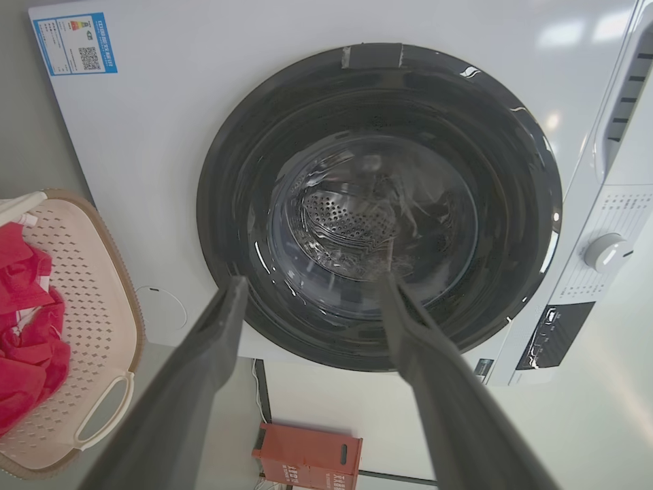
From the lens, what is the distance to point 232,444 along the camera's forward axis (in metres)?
1.418

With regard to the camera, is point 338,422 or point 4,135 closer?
point 4,135

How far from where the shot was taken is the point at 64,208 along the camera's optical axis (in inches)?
15.97

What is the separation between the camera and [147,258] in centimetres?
60.2

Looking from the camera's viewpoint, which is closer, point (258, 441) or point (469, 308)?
point (469, 308)

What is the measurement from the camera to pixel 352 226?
0.566m

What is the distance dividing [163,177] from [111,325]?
0.241 metres

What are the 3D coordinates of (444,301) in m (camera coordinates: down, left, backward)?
(0.089, -0.185, -0.533)

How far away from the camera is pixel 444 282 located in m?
0.530

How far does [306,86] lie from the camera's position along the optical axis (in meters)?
0.404

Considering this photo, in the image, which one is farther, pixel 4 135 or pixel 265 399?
pixel 265 399

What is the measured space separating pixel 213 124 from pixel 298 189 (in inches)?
5.79

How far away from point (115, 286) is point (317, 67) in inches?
15.95

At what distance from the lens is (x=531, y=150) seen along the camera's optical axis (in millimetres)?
401

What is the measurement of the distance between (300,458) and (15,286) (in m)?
1.748

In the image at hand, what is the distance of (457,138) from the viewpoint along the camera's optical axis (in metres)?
0.417

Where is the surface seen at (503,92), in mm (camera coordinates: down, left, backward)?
(-170, -197, -386)
